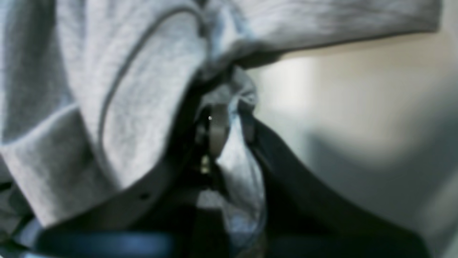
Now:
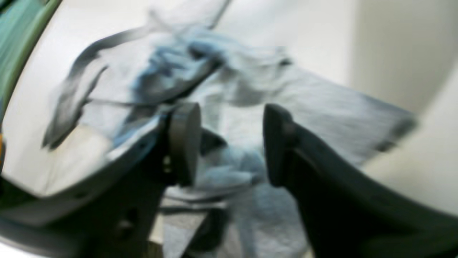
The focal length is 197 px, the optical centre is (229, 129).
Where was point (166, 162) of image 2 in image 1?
on the gripper
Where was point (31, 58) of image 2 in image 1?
out of view
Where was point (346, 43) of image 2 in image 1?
[300, 81]
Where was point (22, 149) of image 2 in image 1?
out of view
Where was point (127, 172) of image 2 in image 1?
on the gripper
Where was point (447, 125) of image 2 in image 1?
out of view
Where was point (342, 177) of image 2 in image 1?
on the gripper
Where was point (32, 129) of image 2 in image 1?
out of view
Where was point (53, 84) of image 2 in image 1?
out of view
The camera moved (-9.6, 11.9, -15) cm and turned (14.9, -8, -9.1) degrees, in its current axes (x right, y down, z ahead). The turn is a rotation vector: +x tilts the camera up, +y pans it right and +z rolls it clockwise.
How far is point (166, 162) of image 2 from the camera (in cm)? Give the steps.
Match in image 1: it moves with the camera, so can't triangulate
Depth: about 8.9 cm
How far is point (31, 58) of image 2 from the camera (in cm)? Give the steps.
Match in image 1: out of view, so can't triangulate
Depth: about 46.4 cm
